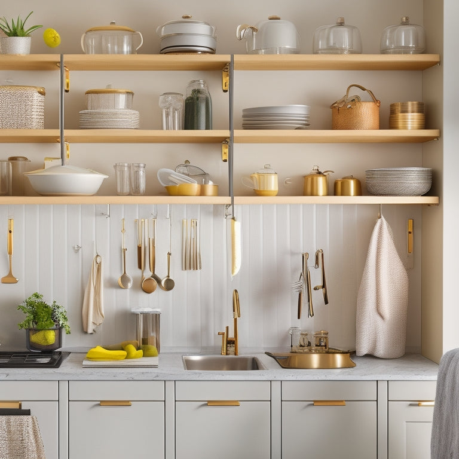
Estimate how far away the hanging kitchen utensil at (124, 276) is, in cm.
304.1
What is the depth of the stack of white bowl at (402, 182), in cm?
283.6
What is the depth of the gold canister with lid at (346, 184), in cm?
293.2
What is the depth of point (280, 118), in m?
2.832
